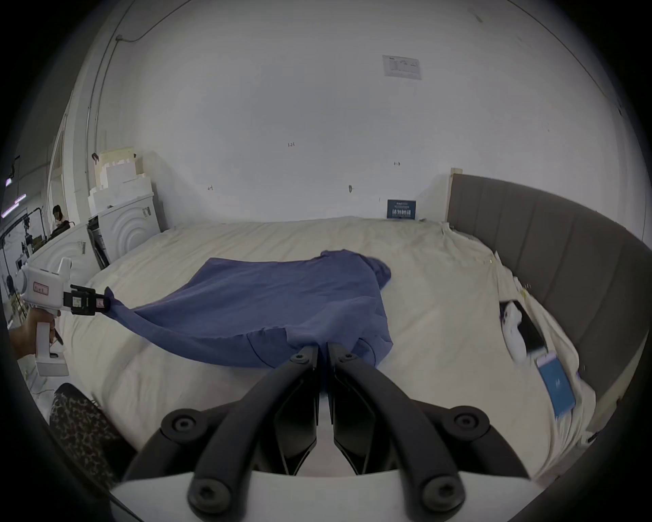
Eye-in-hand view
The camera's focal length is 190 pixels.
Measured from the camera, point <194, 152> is 1052 millimetres away.
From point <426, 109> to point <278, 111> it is 872 millimetres.
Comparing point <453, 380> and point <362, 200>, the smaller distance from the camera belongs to point <453, 380>.
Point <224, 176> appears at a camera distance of 1124 millimetres.
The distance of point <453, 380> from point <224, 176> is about 1490 millimetres.
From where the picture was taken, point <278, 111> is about 905 millimetres away.
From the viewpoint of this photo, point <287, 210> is 1185 millimetres away.
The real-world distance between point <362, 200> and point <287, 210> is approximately 476 millimetres.
